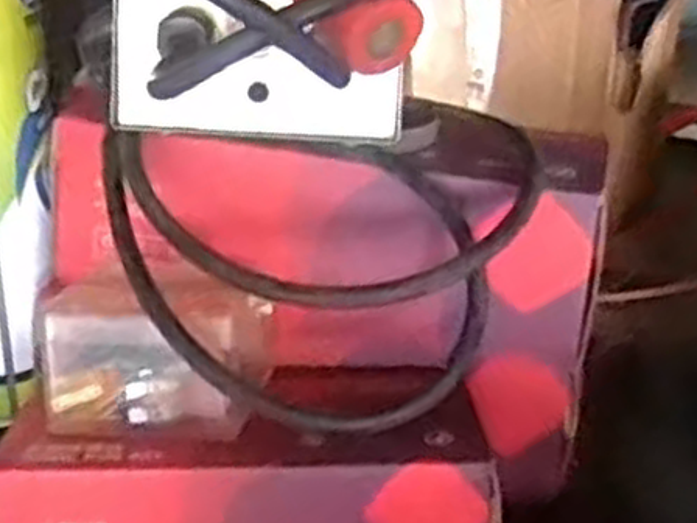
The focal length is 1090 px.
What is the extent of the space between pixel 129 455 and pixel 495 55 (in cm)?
44.0

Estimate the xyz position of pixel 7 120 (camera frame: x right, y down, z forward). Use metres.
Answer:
(-0.144, -0.060, 0.460)

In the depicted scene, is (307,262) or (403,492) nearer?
(403,492)

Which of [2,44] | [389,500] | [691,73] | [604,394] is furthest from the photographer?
[691,73]

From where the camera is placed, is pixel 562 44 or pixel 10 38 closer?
pixel 10 38

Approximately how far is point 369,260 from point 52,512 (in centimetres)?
15.6

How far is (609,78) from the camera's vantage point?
69.7cm

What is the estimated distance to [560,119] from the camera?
733 mm

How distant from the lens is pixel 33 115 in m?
0.468

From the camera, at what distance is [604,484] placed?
0.779 meters

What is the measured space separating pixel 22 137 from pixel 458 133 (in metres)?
0.187

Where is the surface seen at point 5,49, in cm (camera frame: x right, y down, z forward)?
(-14.2, -8.8, 44.7)

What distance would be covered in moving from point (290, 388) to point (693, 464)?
397 millimetres

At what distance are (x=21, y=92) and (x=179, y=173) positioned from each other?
2.99 inches

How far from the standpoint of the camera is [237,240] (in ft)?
1.505

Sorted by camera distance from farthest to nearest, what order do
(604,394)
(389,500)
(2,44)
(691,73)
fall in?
(691,73) > (604,394) > (2,44) > (389,500)

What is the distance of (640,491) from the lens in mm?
767

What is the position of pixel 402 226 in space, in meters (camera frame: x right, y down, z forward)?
(0.022, -0.014, 0.440)

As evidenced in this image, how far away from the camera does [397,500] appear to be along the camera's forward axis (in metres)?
0.379

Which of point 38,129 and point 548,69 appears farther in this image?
point 548,69

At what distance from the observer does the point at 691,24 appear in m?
1.138

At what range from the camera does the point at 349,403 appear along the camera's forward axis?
45.1 centimetres

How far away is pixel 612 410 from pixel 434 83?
10.18 inches
